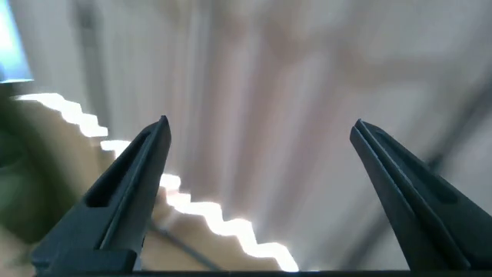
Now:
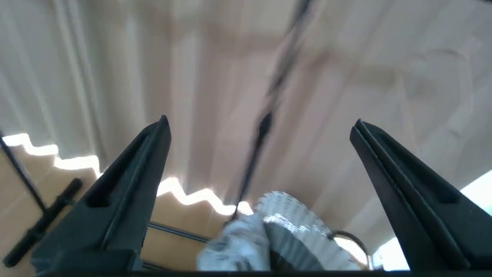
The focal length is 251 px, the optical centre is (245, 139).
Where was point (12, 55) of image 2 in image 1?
[134, 69]
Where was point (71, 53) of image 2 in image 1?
[183, 70]
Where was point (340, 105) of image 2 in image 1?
out of view
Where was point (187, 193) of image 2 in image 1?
[258, 242]
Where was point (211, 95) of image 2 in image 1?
[318, 132]
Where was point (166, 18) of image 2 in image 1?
[289, 39]
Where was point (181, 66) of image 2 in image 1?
[290, 94]
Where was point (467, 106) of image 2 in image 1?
out of view
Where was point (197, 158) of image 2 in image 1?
[278, 204]
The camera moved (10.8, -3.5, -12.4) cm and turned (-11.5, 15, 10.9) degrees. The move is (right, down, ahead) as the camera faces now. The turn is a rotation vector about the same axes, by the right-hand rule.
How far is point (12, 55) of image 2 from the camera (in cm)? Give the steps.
Match in image 1: (134, 69)
Lens distortion: too large to triangulate
Depth by eye: about 82.2 cm
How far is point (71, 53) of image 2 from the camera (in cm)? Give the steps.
Match in image 1: (183, 70)
Lens distortion: small
With the camera's turn undone = (183, 70) rotated by (11.5, -15, -10.9) degrees = (77, 23)
Disparity in y = 23 - 53 = -30 px
Pixels from centre = 23 - 139 = -116 px
Depth = (focal length * move down - pixels from centre * move ahead) / disparity = (251 * (-3.5) - (-116) * (-12.4)) / (-30) = (-878.5 - 1438.4) / (-30) = -2316.9 / (-30) = 77.2 cm
